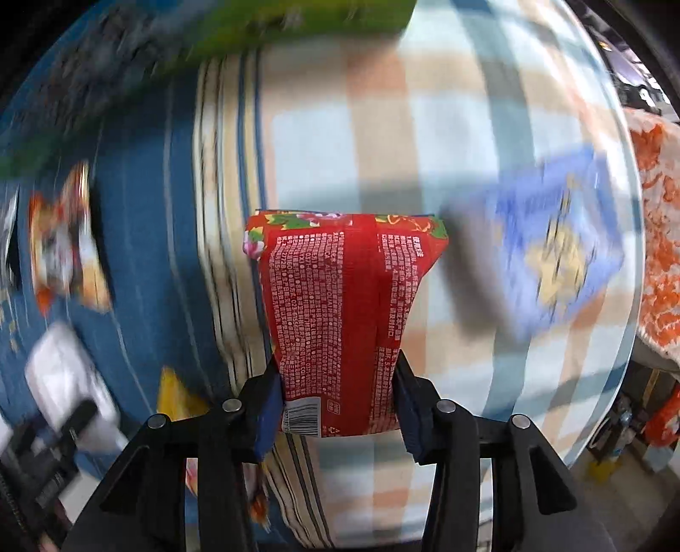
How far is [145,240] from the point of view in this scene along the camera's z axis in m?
0.103

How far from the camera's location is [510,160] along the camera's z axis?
0.317 feet

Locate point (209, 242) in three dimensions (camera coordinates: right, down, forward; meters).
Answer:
(-0.058, -0.021, 0.105)

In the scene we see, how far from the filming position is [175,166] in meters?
0.096

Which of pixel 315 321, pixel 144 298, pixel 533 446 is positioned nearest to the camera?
pixel 533 446

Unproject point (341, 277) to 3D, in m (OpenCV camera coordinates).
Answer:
(0.001, -0.003, 0.081)

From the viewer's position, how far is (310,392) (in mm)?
96

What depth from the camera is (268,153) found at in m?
0.097

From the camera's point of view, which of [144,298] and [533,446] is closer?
[533,446]

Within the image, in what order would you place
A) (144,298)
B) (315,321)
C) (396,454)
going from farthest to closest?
(396,454)
(144,298)
(315,321)

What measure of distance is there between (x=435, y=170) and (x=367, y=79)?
0.175ft

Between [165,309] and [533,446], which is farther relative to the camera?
[165,309]

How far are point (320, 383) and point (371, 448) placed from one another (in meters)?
0.078

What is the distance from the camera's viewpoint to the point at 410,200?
0.103 meters

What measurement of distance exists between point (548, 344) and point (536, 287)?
1.80 inches

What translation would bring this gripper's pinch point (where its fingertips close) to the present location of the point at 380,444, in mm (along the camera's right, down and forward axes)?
(25, 59, 5)

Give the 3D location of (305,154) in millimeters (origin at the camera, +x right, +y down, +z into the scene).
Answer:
(-14, -56, 98)

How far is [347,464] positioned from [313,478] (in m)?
0.029

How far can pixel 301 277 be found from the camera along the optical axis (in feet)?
0.267

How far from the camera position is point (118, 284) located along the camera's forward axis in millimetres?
108

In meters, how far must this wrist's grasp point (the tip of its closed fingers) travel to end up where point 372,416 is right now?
0.037

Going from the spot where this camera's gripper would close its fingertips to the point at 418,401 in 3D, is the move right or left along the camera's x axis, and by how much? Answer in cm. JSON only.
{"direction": "right", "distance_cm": 2.5}

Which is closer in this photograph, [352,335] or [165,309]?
[352,335]

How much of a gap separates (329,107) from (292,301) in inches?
3.32

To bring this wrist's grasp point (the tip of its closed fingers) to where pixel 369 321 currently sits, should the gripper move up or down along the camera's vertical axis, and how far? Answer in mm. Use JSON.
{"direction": "up", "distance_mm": 25}

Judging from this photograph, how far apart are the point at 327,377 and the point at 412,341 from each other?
0.047 m

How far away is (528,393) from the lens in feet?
0.427
